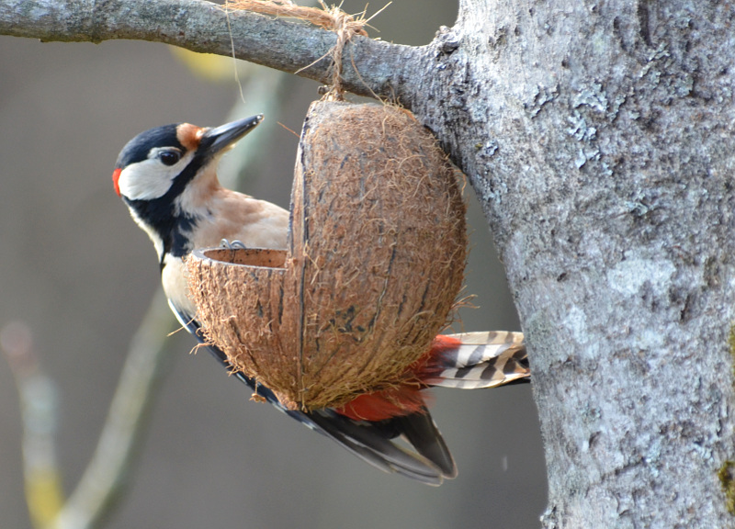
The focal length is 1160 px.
Q: Measured side to side, is the coconut shell feeder larger than 5.6 centimeters? Yes or no?
A: Yes
Q: How far back from the lens is the coconut shell feeder?
A: Roughly 42.9 centimeters
